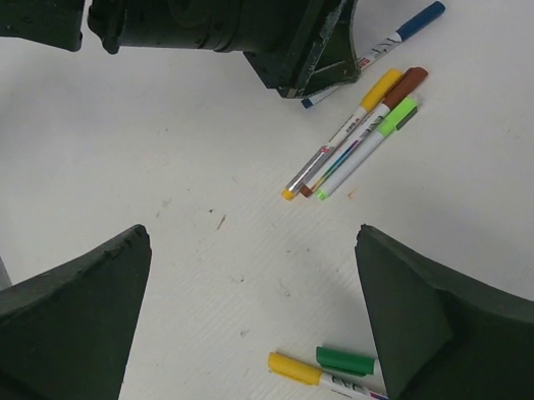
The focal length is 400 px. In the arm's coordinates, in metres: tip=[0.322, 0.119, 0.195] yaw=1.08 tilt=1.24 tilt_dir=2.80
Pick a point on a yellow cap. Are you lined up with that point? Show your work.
Yellow cap: at (281, 364)
Where the gripper would land, going straight down: (347, 278)
Gap right in the picture ≈ -0.051 m
Gap up in the picture ≈ -0.064 m
Picture right, in the arm's axes = (cos(yaw), sin(yaw)) = (cos(1.08), sin(1.08)) = (0.471, 0.882)
Picture up, in the arm's axes = (-sin(yaw), cos(yaw)) = (-0.882, 0.471)
Move = gap right × picture right + gap up × picture up = -0.051 × (0.471, 0.882) + (-0.064) × (-0.882, 0.471) = (0.032, -0.075) m
New position = tip + move = (0.322, 0.119) + (0.032, -0.075) = (0.354, 0.044) m
Distance to move = √(0.032² + (-0.075)²) = 0.082 m
Lined up (within 0.02 m)? 0.082 ≥ 0.02, so no
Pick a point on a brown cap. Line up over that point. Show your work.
Brown cap: at (415, 76)
Where the gripper would land, going straight down: (347, 278)
Gap right in the picture ≈ 0.068 m
Gap up in the picture ≈ 0.155 m
Picture right, in the arm's axes = (cos(yaw), sin(yaw)) = (cos(1.08), sin(1.08)) = (0.471, 0.882)
Picture up, in the arm's axes = (-sin(yaw), cos(yaw)) = (-0.882, 0.471)
Move = gap right × picture right + gap up × picture up = 0.068 × (0.471, 0.882) + 0.155 × (-0.882, 0.471) = (-0.105, 0.133) m
New position = tip + move = (0.322, 0.119) + (-0.105, 0.133) = (0.217, 0.252) m
Distance to move = √((-0.105)² + 0.133²) = 0.169 m
Lined up before moving (within 0.02 m)? 0.169 ≥ 0.02, so no
